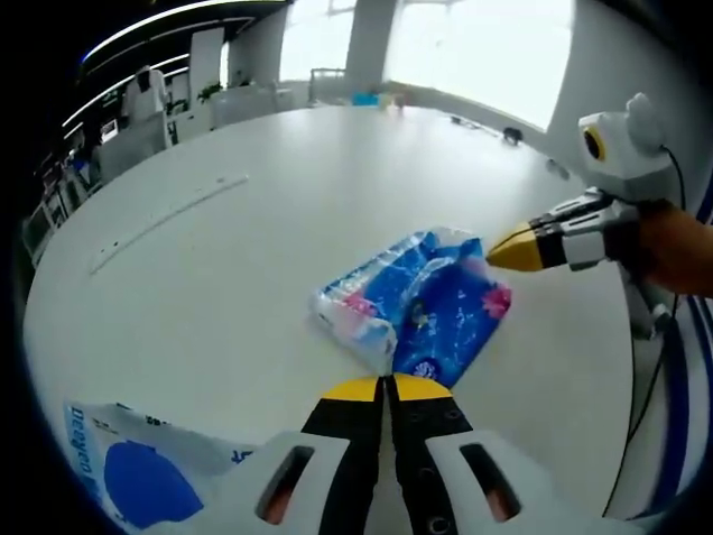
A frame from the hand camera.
the big white table near (222, 256) camera range	20.3 cm.
distance from camera to the blue tissue pack near (418, 306)	14.8 cm.
3D dist the blue tissue pack near (418, 306) to the big white table near (222, 256)	18.1 cm.
